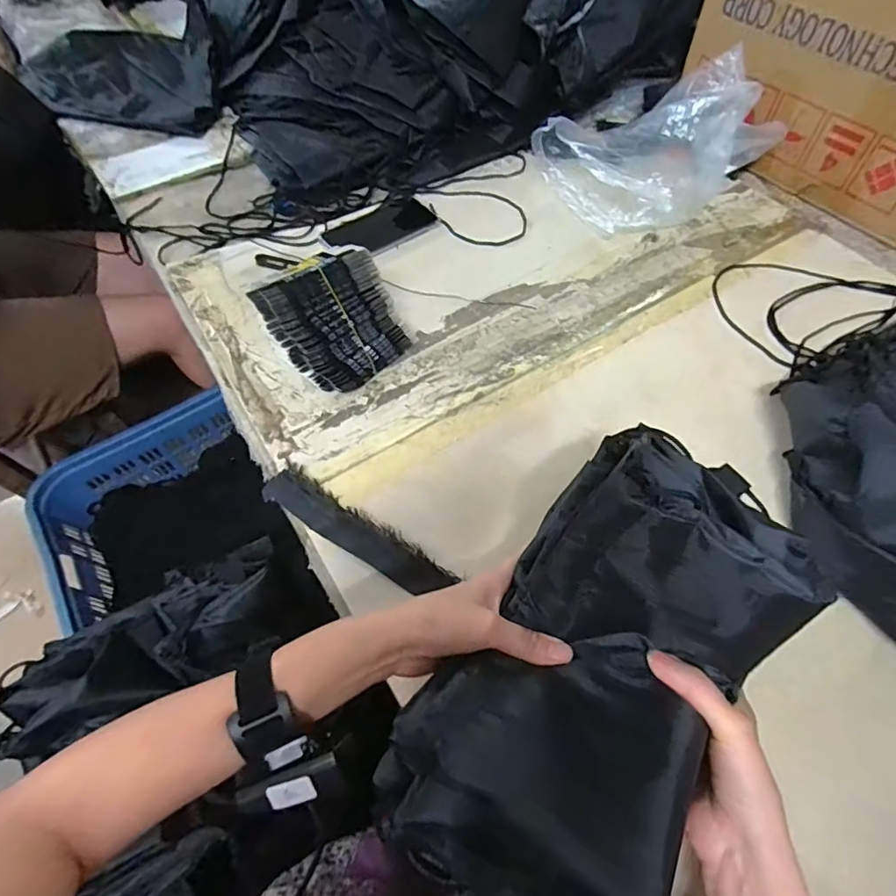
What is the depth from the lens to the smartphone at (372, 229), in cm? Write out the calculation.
Opposite edges: (330, 246), (423, 205)
True size across the view ≈ 13.8 cm
Apparent size = √((423 - 330)² + (246 - 205)²) = 102 px
Focal length ≈ 510 px
Depth = focal length × true size / apparent size = 510 × 13.8 / 102 = 69.0 cm
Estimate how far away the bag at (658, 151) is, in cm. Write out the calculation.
Opposite edges: (541, 173), (762, 86)
True size across the view ≈ 33.9 cm
Apparent size = √((762 - 541)² + (173 - 86)²) = 238 px
Depth = focal length × true size / apparent size = 510 × 33.9 / 238 = 72.6 cm
